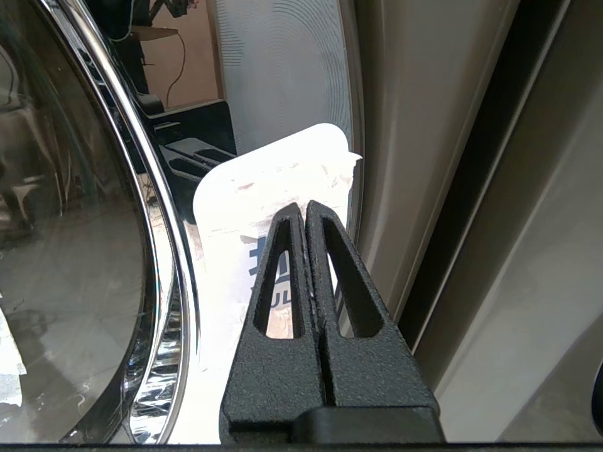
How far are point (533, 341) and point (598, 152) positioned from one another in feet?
0.49

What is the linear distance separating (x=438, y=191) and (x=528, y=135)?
0.182 ft

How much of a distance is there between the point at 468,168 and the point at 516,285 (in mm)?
88

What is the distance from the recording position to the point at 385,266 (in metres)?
0.27

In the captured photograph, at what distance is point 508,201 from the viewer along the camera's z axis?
0.24 m

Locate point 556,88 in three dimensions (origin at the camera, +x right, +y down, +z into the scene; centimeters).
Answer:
(12.0, -6.5, 20.3)

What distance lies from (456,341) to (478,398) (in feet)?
0.24

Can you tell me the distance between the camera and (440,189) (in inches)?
10.00

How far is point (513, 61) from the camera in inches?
8.11

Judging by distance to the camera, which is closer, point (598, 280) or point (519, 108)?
point (519, 108)

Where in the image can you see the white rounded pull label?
[274,182]

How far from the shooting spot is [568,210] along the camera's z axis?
9.49 inches

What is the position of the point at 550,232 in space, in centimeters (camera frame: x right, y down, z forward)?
(14.4, 0.4, 25.0)

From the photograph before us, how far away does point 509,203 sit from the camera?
0.791ft

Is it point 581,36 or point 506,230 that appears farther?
point 506,230

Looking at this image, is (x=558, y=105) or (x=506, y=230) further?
(x=506, y=230)

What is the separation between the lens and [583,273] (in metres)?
0.27

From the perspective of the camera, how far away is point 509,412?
0.36 metres
